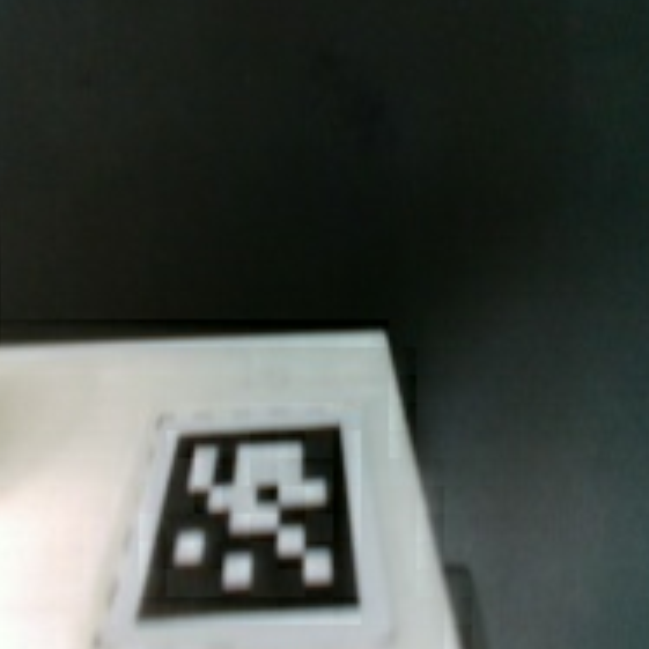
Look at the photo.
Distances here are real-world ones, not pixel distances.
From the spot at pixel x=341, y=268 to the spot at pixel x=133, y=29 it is 4 cm.
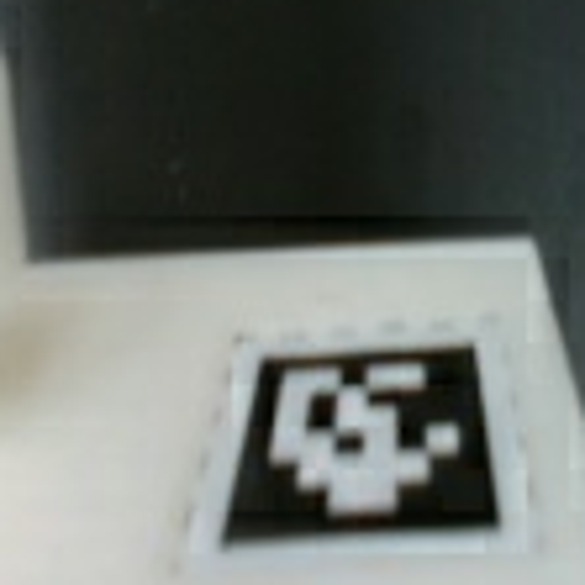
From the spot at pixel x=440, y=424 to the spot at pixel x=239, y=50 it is 8 cm.
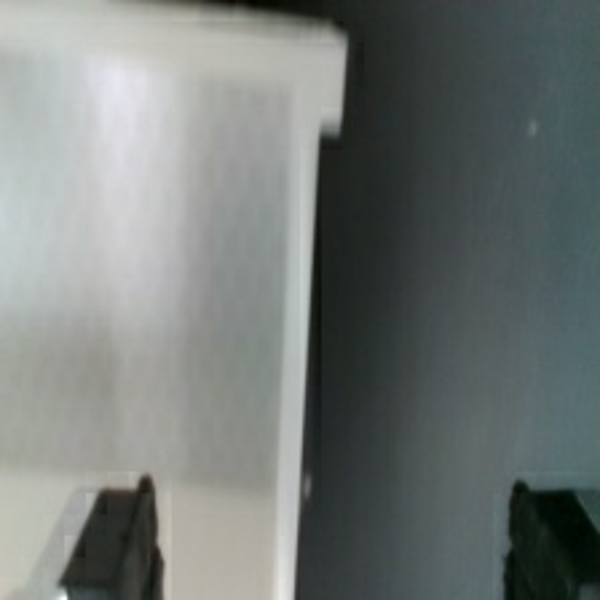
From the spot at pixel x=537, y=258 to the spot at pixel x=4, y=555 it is 19 cm.
